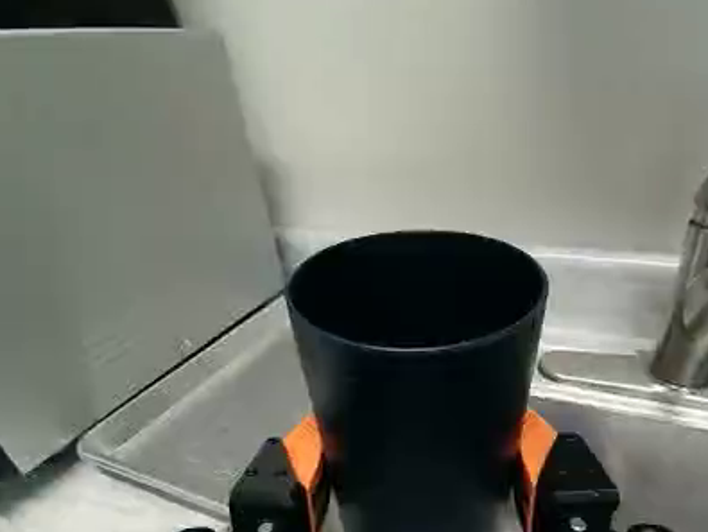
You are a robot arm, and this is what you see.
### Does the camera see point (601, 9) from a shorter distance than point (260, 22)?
Yep.

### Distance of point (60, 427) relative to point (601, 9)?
588 mm.

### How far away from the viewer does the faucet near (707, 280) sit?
294 mm.

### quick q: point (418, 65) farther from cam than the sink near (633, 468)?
Yep.

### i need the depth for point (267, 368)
501 mm.

